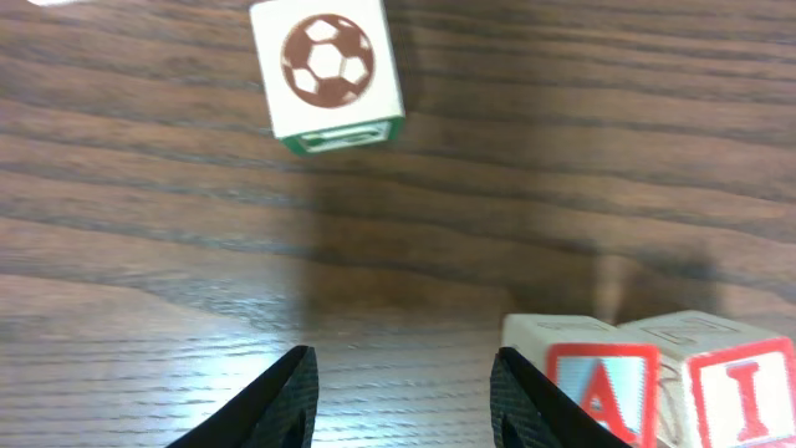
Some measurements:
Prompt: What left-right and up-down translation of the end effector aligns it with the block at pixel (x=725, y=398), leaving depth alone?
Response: 8.2 cm right, 1.1 cm down

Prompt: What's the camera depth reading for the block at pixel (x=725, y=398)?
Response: 10.0 cm

